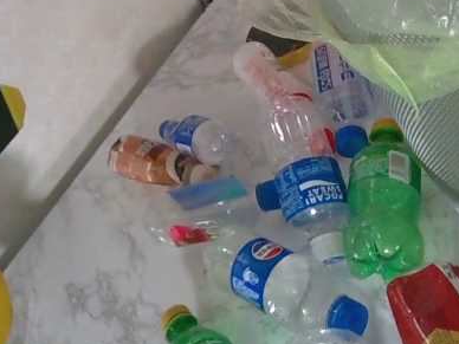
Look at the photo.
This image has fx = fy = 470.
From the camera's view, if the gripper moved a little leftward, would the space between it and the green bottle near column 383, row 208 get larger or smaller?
larger

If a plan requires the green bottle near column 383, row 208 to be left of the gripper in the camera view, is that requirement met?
no

